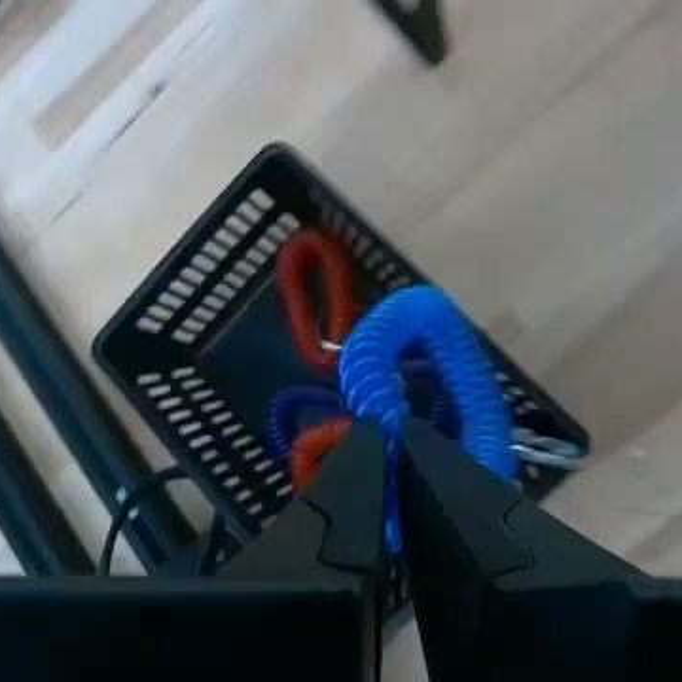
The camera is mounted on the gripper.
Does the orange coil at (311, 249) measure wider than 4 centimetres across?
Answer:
no
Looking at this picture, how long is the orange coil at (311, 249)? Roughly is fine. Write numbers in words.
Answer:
six centimetres
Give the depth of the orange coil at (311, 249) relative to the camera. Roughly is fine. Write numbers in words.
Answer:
twenty-seven centimetres
